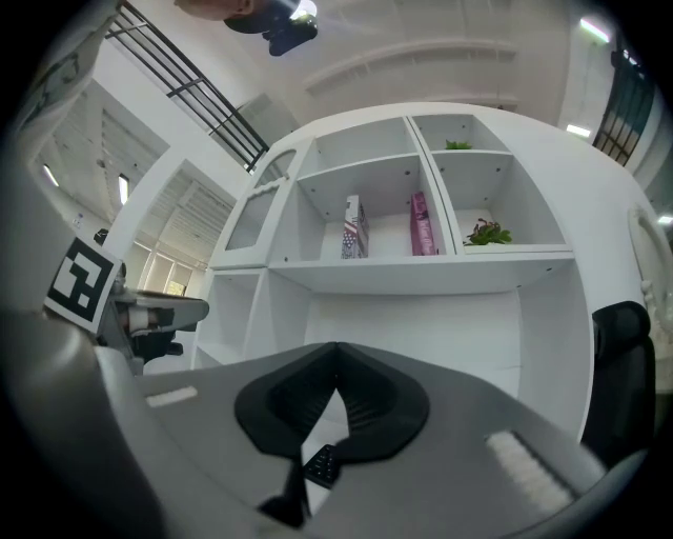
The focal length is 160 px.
Q: the depth at the surface at (x=252, y=247)?
1: 40 cm
2: 77 cm
A: 1
Q: The surface at (x=313, y=128) — depth?
1: 159 cm
2: 111 cm
A: 1
Q: Farther one, the surface at (x=437, y=182) or the surface at (x=313, y=141)?
1: the surface at (x=437, y=182)
2: the surface at (x=313, y=141)
A: 2
Q: Which sits closer to the camera, the surface at (x=392, y=139) or the surface at (x=402, y=156), in this frame?
1: the surface at (x=402, y=156)
2: the surface at (x=392, y=139)
A: 1
Q: I'd like the distance from the camera to the surface at (x=424, y=179).
1: 57 cm
2: 35 cm
A: 2
Q: how far the surface at (x=437, y=182) from the surface at (x=313, y=141)
1: 58 cm
2: 28 cm
A: 1
